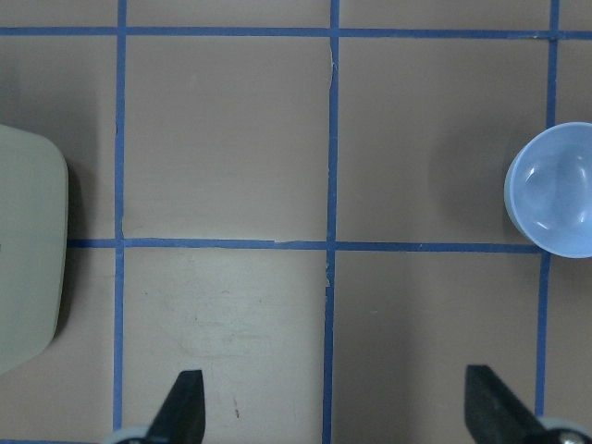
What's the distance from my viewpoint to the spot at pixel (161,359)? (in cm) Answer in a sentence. From where the picture was taken, the spot at pixel (161,359) is about 49.0 cm away.
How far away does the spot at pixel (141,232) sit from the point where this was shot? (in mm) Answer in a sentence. Measured from the camera, the spot at pixel (141,232) is 487 mm away.
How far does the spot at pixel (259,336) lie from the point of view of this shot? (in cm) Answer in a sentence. From the viewpoint of this photo, the spot at pixel (259,336) is 48.8 cm away.
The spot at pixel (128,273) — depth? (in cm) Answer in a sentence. The distance between the lens and the spot at pixel (128,273) is 48.9 cm.
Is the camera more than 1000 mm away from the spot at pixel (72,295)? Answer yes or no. no
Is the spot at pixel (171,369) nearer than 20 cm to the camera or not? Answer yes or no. no
